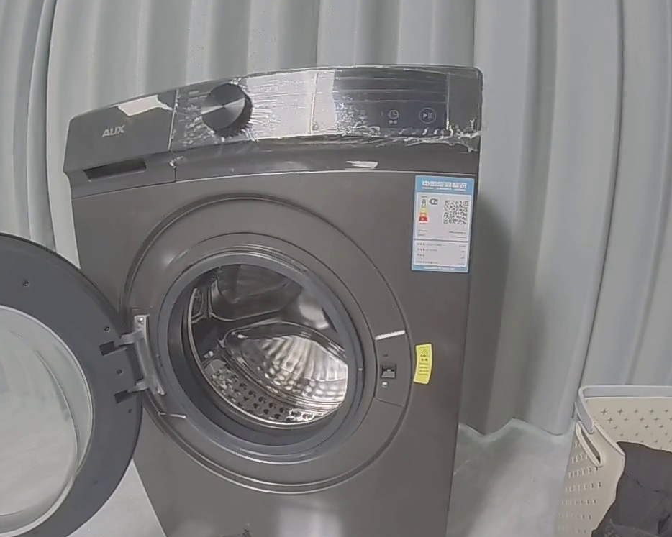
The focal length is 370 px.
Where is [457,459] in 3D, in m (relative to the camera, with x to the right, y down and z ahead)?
(0.328, 0.529, 0.912)

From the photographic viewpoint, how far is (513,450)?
3.013 ft

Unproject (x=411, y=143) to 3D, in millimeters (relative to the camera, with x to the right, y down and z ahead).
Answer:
(79, -141, 411)

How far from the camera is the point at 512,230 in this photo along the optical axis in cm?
87.7

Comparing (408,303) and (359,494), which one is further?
(359,494)

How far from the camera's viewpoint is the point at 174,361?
0.570 m

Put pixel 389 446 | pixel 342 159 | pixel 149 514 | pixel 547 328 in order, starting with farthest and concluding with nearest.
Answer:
1. pixel 547 328
2. pixel 149 514
3. pixel 389 446
4. pixel 342 159

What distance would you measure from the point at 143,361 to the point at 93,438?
139mm

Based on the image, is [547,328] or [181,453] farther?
[547,328]

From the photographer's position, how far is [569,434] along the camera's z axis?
948 millimetres

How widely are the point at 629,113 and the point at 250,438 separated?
1197 millimetres

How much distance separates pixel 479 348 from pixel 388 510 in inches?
23.52

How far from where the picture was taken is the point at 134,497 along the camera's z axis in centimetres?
83.3

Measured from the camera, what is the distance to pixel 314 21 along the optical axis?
960mm

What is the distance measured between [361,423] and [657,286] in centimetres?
101.8

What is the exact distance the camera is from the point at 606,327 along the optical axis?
0.903m

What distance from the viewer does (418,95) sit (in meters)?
0.405

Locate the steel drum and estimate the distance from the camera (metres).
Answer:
[268,350], 0.839 metres
